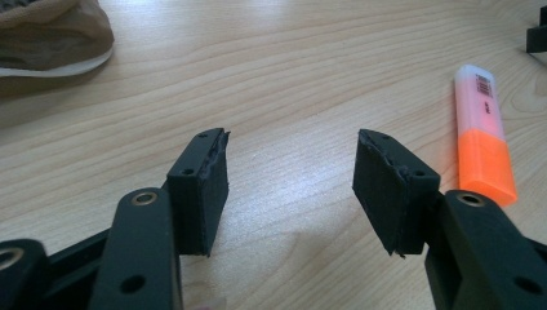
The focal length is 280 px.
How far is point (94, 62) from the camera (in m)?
0.14
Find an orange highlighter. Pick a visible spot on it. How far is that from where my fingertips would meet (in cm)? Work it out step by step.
Where the fingertips would meet: at (285, 143), depth ≈ 10.8 cm
Orange highlighter: at (487, 178), depth ≈ 13.9 cm
Ahead = object depth - fingertip depth = 13.9 - 10.8 = 3.1 cm
Right of the fingertips ≈ 10.2 cm
Down from the fingertips ≈ 1.6 cm
Distance = √(ahead² + right² + down²) = √(3.1² + 10.2² + 1.6²) = 10.8 cm
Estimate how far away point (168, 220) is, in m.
0.06
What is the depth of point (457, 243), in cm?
6.1
